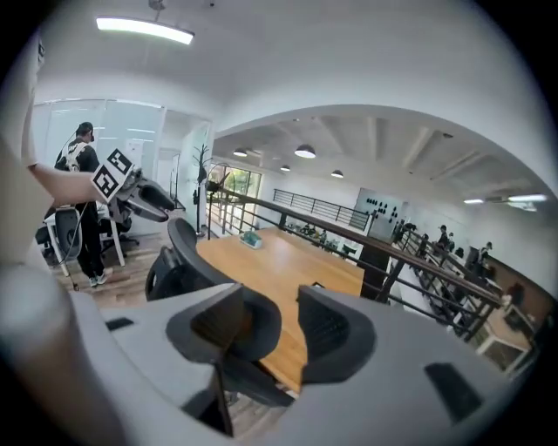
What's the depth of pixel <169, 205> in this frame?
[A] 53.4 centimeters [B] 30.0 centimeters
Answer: B
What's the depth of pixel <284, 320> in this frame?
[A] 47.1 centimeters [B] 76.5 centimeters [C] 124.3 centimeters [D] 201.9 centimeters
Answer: A
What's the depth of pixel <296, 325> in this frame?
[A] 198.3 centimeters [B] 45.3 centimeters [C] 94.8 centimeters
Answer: B
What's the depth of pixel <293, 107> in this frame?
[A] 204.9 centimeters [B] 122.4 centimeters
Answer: B
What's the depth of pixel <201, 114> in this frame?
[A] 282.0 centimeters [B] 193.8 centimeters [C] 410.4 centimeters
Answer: B
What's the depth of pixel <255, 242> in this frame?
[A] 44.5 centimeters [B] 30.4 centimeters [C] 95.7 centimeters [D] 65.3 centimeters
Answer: C
